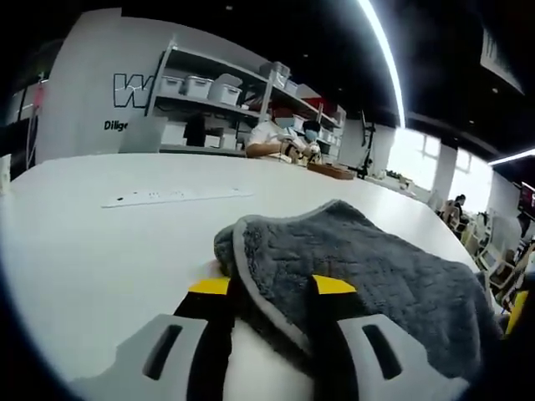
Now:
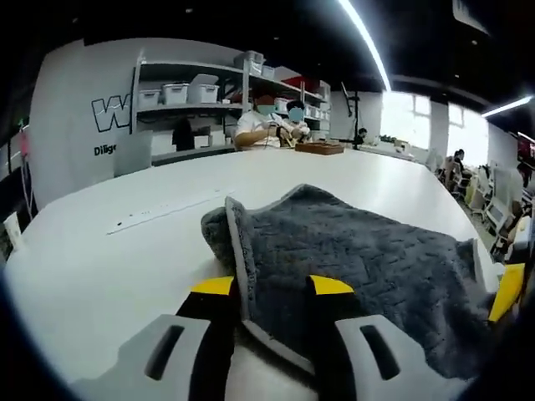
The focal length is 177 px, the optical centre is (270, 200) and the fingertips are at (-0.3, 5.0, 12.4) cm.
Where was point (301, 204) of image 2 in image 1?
[335, 218]
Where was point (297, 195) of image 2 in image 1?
[332, 208]
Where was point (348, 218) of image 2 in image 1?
[379, 241]
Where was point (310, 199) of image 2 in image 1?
[344, 215]
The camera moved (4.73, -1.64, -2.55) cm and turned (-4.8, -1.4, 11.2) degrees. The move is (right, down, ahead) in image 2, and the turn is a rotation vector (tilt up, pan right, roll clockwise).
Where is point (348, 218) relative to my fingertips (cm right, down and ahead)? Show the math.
Match in image 1: (379, 241)
Lens distortion: too large to triangulate
Depth by eye: about 23.3 cm
Right of the camera: about 10.9 cm
Down from the camera: about 2.5 cm
From the fingertips = (right, down, depth) - fingertips = (10.9, 2.5, 23.3) - (-0.3, 5.0, 12.4) = (11.2, -2.5, 10.9) cm
Between the fingers? no
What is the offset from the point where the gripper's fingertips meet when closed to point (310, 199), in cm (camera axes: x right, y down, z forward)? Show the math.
Match in image 1: (344, 215)
Lens distortion: too large to triangulate
Depth by eye: about 27.8 cm
Right of the camera = (x - centre x) * depth / focal length = (310 - 270) * 27.8 / 177 = 6.3 cm
Down from the camera = (y - centre y) * depth / focal length = (199 - 200) * 27.8 / 177 = -0.2 cm
From the fingertips = (right, down, depth) - fingertips = (6.3, -0.2, 27.8) - (-0.3, 5.0, 12.4) = (6.6, -5.2, 15.4) cm
Between the fingers? no
